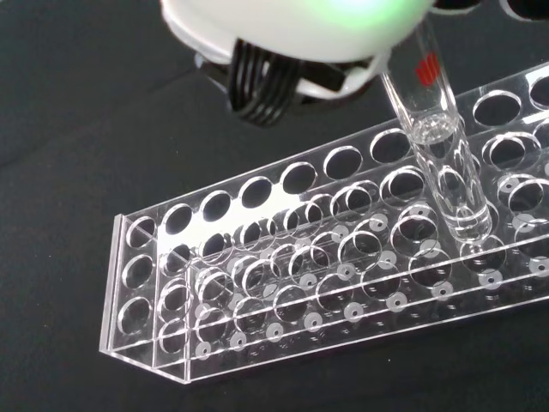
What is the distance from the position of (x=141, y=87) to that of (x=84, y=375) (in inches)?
9.98

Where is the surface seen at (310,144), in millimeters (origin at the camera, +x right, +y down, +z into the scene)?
(23, -42, 356)

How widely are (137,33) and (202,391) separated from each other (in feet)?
1.201

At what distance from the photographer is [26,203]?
1.539ft

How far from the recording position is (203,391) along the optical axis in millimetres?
305

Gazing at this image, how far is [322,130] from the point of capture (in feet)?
1.172

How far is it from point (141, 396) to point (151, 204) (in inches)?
5.55

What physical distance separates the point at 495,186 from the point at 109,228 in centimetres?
28.4

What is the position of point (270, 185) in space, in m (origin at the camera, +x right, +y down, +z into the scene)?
(-0.003, -0.011, 0.276)

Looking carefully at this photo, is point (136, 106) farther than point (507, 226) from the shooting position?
Yes

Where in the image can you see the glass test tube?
(439, 137)

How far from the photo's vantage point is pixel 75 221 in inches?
16.83

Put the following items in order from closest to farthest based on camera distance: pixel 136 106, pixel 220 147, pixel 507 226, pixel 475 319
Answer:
pixel 507 226
pixel 475 319
pixel 220 147
pixel 136 106

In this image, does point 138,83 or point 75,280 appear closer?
point 75,280

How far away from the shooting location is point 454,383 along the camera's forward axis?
0.250m

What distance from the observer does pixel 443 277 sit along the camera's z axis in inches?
10.39

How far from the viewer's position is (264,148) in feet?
1.225

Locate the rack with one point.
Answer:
[343,258]

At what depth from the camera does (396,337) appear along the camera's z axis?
0.272 m
